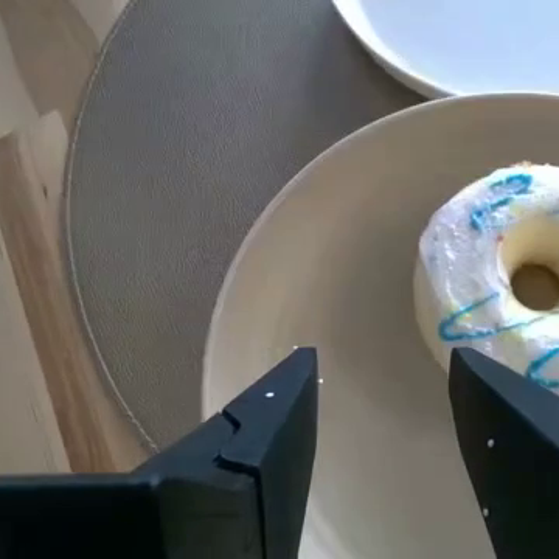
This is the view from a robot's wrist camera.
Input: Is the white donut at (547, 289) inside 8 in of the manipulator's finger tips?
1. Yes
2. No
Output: 1. Yes
